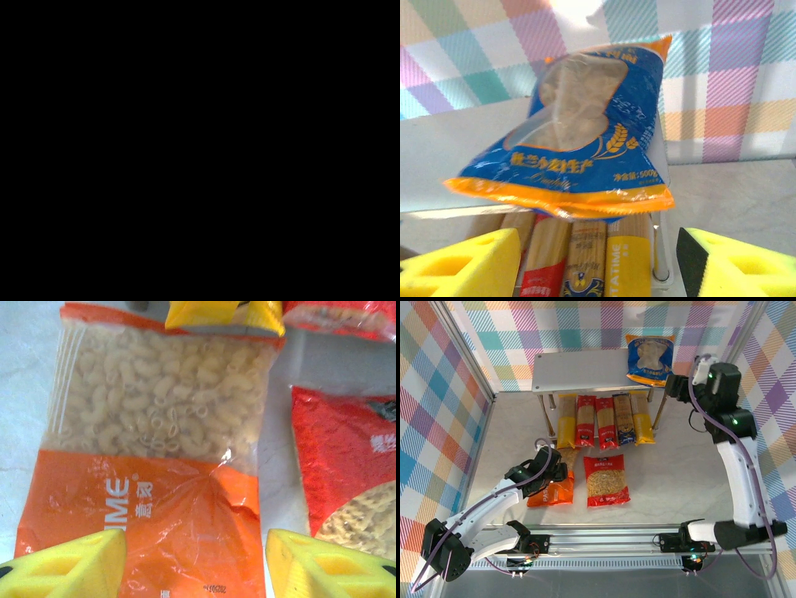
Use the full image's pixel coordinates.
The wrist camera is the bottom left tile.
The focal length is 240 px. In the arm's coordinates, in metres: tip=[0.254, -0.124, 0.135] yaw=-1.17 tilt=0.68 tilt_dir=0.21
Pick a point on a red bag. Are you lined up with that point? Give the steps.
Red bag: at (353, 475)
Going straight down, the gripper lands at: (177, 523)
Gap right in the picture ≈ 0.132 m
Gap up in the picture ≈ 0.034 m
Picture right, in the arm's axes = (cos(yaw), sin(yaw)) = (cos(-1.17), sin(-1.17)) = (0.390, -0.921)
Picture up, in the arm's axes = (-sin(yaw), cos(yaw)) = (0.921, 0.390)
Move = gap right · picture right + gap up · picture up = 0.132 · (0.390, -0.921) + 0.034 · (0.921, 0.390) = (0.083, -0.108) m
New position = tip + move = (0.254, -0.124) + (0.083, -0.108) = (0.337, -0.232) m
Length of the move = √(0.083² + (-0.108)²) = 0.136 m
Lined up (within 0.02 m)? 0.136 ≥ 0.02, so no
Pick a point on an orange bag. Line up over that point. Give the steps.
Orange bag: at (162, 456)
Going straight down, the gripper lands at: (177, 523)
Gap right in the picture ≈ -0.012 m
Gap up in the picture ≈ 0.048 m
Picture right, in the arm's axes = (cos(yaw), sin(yaw)) = (cos(-1.17), sin(-1.17)) = (0.390, -0.921)
Picture up, in the arm's axes = (-sin(yaw), cos(yaw)) = (0.921, 0.390)
Move = gap right · picture right + gap up · picture up = -0.012 · (0.390, -0.921) + 0.048 · (0.921, 0.390) = (0.040, 0.030) m
New position = tip + move = (0.254, -0.124) + (0.040, 0.030) = (0.294, -0.094) m
Length of the move = √(0.040² + 0.030²) = 0.050 m
Lined up to begin with (within 0.02 m)? 0.050 ≥ 0.02, so no
